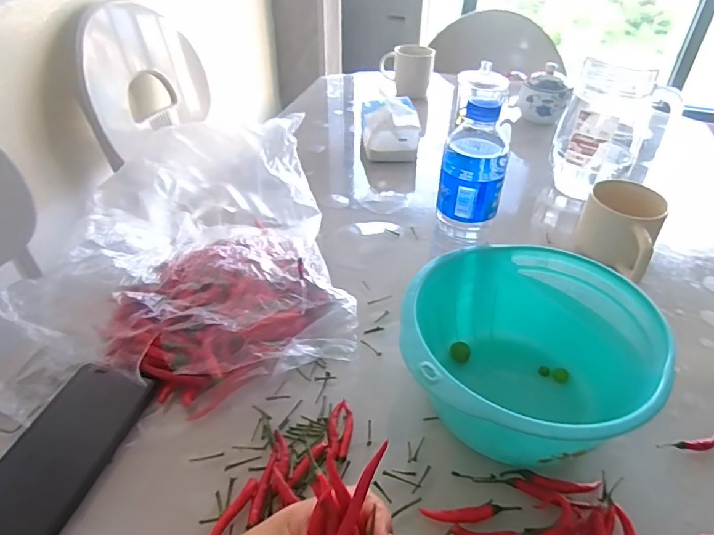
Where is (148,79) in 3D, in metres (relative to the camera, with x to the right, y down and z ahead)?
(-0.517, -0.468, 1.259)

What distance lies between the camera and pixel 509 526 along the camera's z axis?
363 mm

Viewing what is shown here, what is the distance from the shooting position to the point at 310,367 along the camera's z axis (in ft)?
1.577

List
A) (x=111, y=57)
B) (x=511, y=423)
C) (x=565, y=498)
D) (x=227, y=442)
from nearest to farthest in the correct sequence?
(x=511, y=423), (x=565, y=498), (x=227, y=442), (x=111, y=57)

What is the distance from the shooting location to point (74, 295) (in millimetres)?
467

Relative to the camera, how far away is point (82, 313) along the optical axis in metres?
0.477

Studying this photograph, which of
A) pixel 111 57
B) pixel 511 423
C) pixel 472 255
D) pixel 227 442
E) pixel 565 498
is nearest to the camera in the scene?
pixel 511 423

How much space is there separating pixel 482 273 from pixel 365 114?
0.473 m

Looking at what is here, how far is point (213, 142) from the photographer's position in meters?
0.669

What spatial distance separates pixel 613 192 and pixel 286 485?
1.662 ft

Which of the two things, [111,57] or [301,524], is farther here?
[111,57]

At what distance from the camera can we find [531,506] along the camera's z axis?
372 millimetres

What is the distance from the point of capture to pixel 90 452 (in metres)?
0.399

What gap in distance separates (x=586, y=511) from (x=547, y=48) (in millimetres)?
1126

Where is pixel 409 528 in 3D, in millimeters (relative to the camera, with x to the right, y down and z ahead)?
(40, 194, 364)

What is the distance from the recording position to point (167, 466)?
1.324ft

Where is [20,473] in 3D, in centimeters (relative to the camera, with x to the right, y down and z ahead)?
(-25.3, 15.5, 38.8)

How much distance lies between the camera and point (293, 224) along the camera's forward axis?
663mm

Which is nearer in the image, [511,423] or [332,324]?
[511,423]

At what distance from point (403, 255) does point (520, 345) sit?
0.199 meters

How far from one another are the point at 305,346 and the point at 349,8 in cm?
224.4

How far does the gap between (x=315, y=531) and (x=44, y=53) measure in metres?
1.159

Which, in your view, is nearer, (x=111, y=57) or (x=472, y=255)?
(x=472, y=255)
